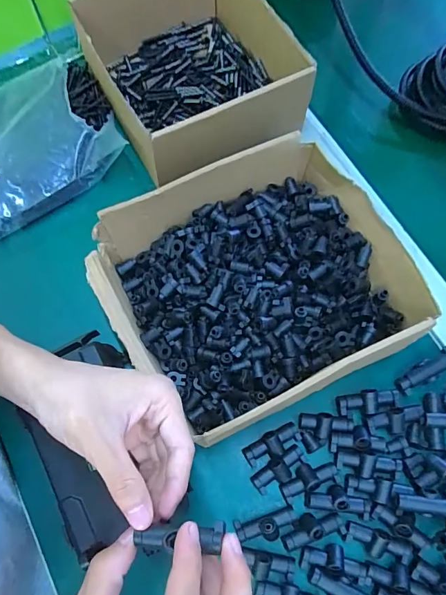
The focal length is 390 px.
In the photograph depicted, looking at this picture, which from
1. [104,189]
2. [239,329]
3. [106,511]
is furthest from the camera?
[104,189]

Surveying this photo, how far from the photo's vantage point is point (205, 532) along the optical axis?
187 mm

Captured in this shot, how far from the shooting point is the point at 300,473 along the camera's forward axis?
0.304 meters

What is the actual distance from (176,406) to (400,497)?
20.3cm

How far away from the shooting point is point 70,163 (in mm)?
433

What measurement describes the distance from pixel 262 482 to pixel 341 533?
0.242 feet

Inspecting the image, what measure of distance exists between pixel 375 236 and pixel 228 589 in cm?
30.5

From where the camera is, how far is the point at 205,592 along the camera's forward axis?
7.06 inches

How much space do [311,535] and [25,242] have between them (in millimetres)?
411

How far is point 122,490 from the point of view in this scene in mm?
189

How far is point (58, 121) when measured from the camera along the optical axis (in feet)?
1.494

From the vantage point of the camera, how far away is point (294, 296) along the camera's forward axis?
349 mm

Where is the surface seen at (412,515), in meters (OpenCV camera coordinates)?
(0.150, 0.178, 0.285)

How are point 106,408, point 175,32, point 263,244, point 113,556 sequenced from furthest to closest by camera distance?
point 175,32
point 263,244
point 106,408
point 113,556

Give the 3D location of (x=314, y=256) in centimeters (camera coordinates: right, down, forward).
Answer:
(7.9, -2.6, 36.4)

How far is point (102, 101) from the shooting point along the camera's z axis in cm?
48.7

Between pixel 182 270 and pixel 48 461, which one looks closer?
pixel 48 461

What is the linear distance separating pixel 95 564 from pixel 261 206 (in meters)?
0.313

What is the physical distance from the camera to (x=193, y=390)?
324 mm

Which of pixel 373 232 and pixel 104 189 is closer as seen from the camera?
pixel 373 232

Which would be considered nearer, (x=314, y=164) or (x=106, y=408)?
(x=106, y=408)

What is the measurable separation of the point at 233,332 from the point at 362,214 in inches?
6.12

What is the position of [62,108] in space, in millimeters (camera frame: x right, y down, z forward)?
(-171, -184, 457)
